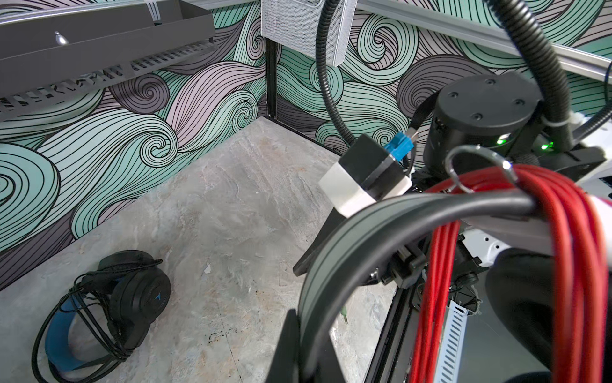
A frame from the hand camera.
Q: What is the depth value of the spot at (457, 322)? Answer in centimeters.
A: Around 47.7 centimetres.
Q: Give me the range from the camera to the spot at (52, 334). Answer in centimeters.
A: Maybe 38.1 centimetres.
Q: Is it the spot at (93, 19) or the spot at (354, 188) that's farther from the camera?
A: The spot at (93, 19).
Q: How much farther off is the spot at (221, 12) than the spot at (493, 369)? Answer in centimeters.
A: 16.5 centimetres.
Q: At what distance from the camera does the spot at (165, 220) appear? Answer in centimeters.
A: It's roughly 58.5 centimetres from the lens.
